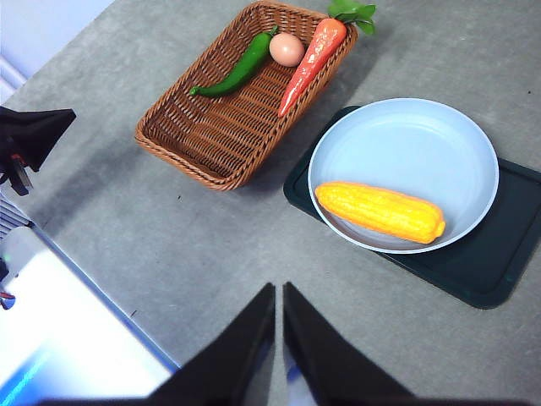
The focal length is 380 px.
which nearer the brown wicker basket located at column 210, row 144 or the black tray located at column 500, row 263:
The black tray.
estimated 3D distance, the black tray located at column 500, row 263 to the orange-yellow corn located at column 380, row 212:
124 millimeters.
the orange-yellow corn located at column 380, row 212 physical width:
44 millimeters.
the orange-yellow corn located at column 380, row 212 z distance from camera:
384 millimeters.
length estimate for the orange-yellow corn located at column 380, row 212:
137 millimeters.
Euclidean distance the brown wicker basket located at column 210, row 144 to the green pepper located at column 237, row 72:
114 millimeters.
